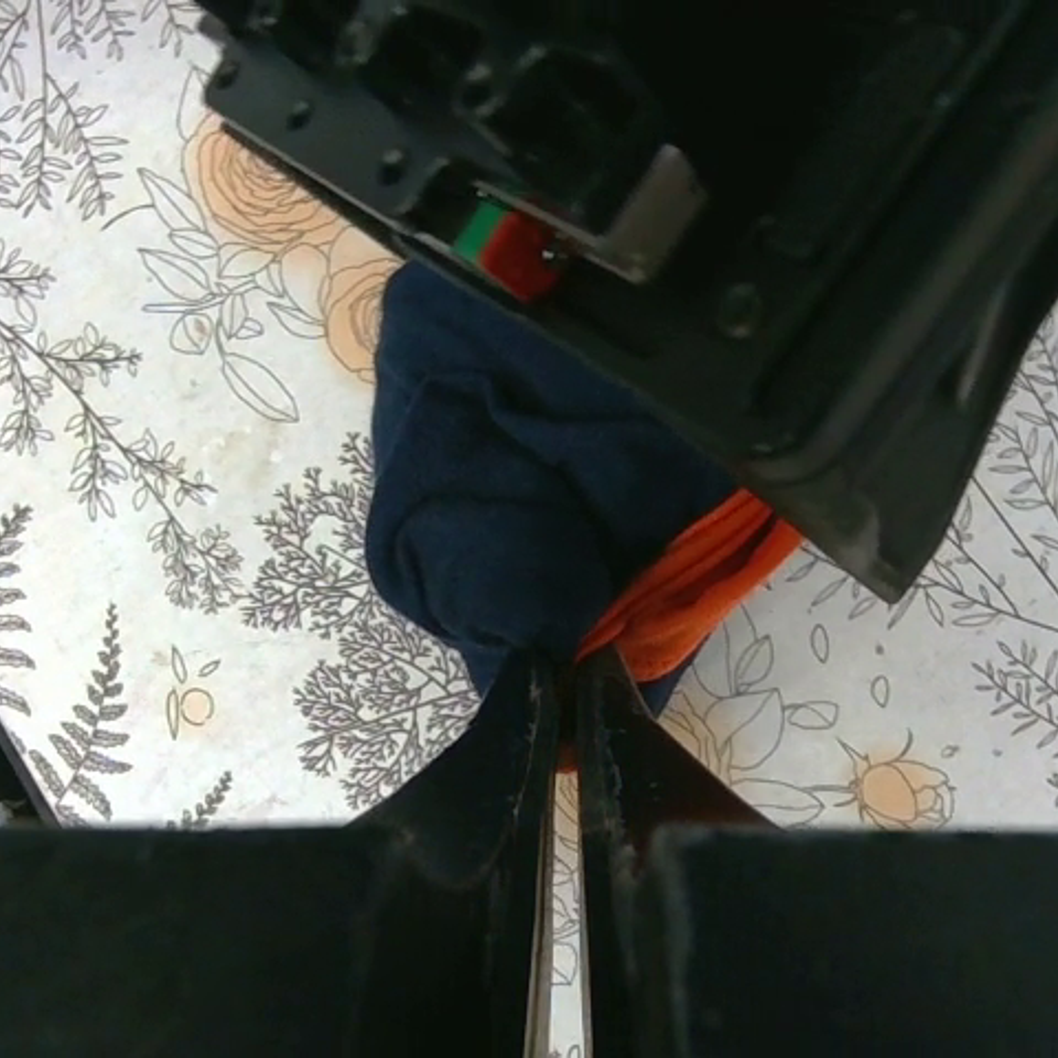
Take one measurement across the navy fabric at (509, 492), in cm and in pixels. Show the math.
True size ≈ 4.7 cm
Edges: (377, 367), (616, 594)
Size in the image = sqrt((616 - 377)^2 + (594 - 367)^2) = 330 px
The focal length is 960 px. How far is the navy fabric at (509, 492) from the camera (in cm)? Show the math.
Depth = focal length * true size / size in the image = 960 * 4.7 / 330 = 13.7 cm
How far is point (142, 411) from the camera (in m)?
0.201
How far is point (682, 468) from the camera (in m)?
0.135
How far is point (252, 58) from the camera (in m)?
0.100
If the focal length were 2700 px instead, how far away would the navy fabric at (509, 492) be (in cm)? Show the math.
Depth = focal length * true size / size in the image = 2700 * 4.7 / 330 = 38.5 cm
